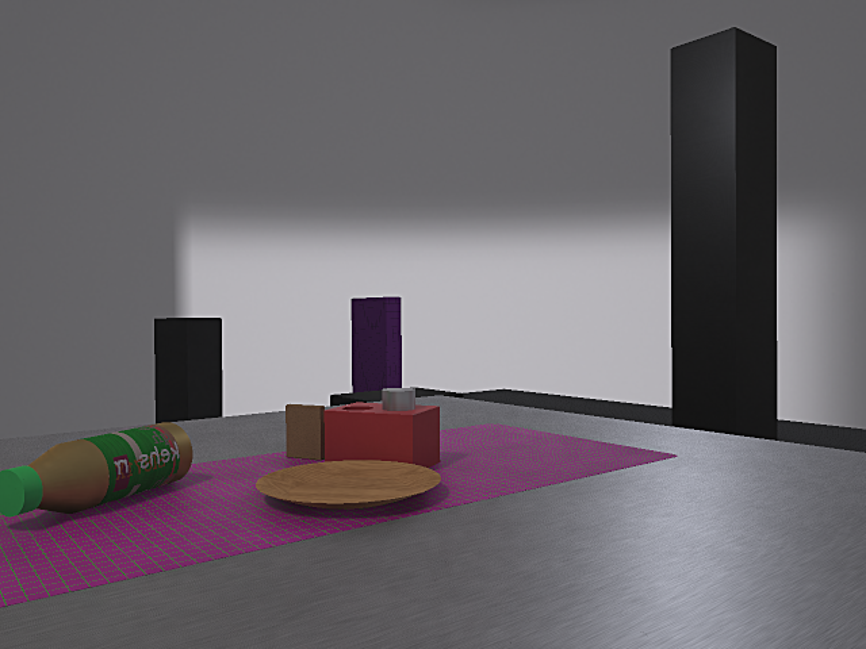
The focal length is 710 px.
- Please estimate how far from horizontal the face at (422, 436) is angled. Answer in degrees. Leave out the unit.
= 90
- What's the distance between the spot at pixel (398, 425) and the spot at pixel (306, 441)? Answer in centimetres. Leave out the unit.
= 11.5
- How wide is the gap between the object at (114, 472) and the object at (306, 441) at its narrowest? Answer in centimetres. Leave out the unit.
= 11.8
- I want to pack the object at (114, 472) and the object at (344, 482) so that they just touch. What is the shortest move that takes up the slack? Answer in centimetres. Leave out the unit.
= 6.8
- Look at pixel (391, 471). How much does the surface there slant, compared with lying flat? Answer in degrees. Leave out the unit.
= 22
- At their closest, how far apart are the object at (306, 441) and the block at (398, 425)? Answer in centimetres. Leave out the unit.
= 2.1
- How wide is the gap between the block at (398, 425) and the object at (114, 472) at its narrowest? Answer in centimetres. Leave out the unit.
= 11.3
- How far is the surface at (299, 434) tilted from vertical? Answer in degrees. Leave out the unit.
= 0
